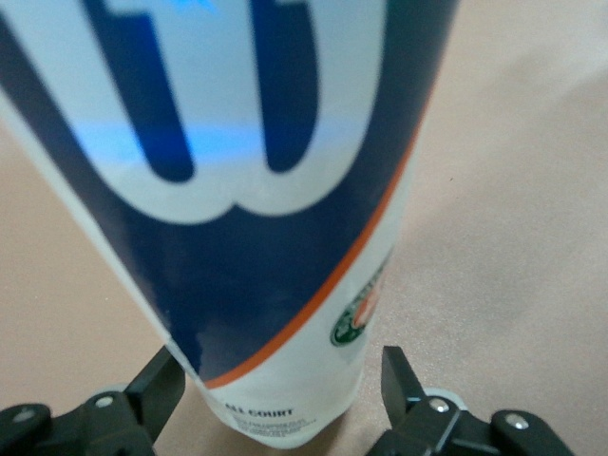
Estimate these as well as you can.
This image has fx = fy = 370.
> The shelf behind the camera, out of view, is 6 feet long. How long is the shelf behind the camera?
The shelf is 6 feet long.
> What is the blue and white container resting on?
It is resting on a plain beige surface.
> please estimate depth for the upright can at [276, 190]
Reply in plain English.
The distance from the camera to the upright can at [276, 190] is 7.1 cm.
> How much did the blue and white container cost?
Can't tell from the photo.
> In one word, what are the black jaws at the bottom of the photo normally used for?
Gripping
